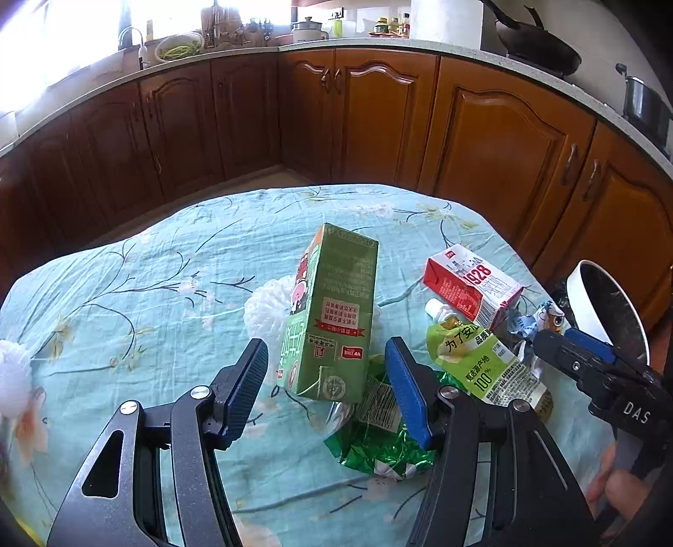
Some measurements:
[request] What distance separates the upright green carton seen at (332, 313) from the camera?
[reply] Roughly 11.6 centimeters.
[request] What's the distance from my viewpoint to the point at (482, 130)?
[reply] Roughly 51.0 centimeters.
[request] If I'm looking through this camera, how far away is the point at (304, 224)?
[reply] Roughly 29.2 centimeters.
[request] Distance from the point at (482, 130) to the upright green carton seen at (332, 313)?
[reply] Roughly 69.9 centimeters.
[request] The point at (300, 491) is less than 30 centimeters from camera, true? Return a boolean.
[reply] True
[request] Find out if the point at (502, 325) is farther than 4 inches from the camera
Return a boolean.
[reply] True
